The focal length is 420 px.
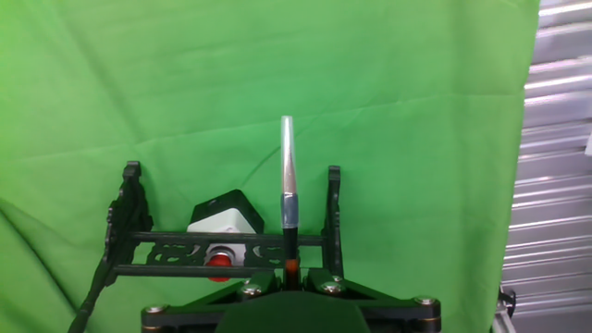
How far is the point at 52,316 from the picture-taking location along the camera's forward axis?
67.7 centimetres

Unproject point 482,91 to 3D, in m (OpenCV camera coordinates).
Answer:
(0.195, -0.076, 0.447)

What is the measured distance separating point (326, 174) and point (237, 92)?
15.0 cm

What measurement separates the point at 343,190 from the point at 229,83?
7.77 inches

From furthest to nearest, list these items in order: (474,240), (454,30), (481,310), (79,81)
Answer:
(481,310) → (474,240) → (79,81) → (454,30)

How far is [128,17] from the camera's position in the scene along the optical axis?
0.406m

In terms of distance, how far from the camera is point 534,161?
51.2 cm

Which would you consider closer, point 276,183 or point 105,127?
point 105,127

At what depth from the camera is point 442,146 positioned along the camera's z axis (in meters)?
0.494

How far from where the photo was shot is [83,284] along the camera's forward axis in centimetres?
63.4

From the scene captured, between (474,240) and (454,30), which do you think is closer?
(454,30)

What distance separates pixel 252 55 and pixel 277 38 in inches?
1.23

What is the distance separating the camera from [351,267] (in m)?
0.620

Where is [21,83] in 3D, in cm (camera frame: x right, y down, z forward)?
(-29.4, -8.4, 44.5)

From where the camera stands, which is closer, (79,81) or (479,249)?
(79,81)

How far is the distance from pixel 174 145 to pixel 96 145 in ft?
0.295

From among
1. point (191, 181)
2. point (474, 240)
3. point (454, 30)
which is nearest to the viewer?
point (454, 30)

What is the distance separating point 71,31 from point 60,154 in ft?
0.517

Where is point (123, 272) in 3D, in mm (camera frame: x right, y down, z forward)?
(-183, 114, 437)

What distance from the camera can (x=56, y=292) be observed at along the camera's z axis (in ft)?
2.095

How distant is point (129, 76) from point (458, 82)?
0.348 metres

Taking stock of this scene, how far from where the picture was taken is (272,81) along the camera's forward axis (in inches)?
17.55

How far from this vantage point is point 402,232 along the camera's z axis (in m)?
0.577
